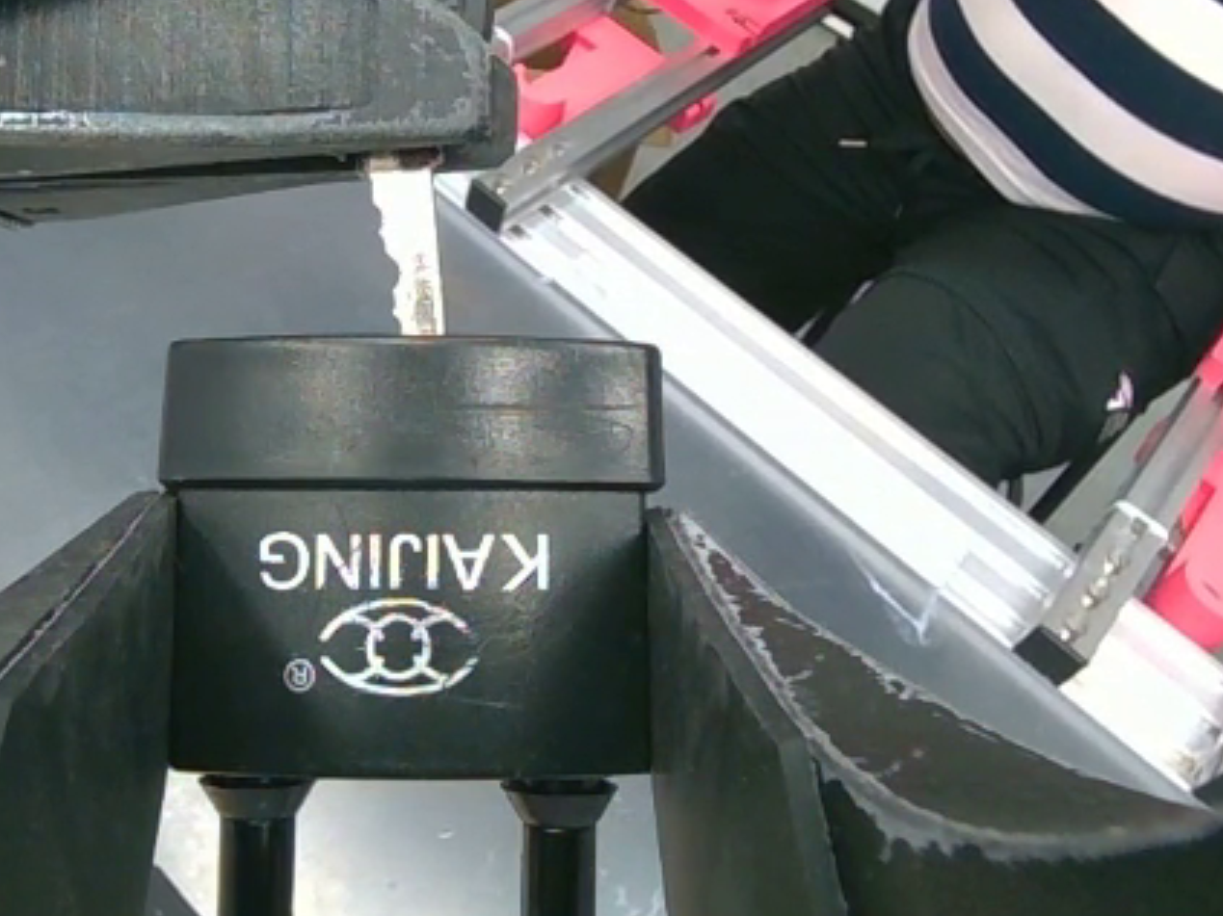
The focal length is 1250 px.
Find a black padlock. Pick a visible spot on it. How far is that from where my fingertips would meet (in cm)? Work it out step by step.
Where the fingertips would meet: pixel (414, 527), depth ≈ 14.8 cm
Black padlock: pixel (406, 478), depth ≈ 13.0 cm
Forward = object depth - fingertip depth = 13.0 - 14.8 = -1.8 cm
Right of the fingertips ≈ 0.0 cm
Down from the fingertips ≈ -0.8 cm
Total distance = sqrt(forward^2 + right^2 + down^2) = sqrt((-1.8)^2 + 0.0^2 + (-0.8)^2) = 2.0 cm
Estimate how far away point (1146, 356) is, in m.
0.848
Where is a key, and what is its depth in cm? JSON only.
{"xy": [397, 180], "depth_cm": 15.3}
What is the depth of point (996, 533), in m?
0.721
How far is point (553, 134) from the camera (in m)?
0.838
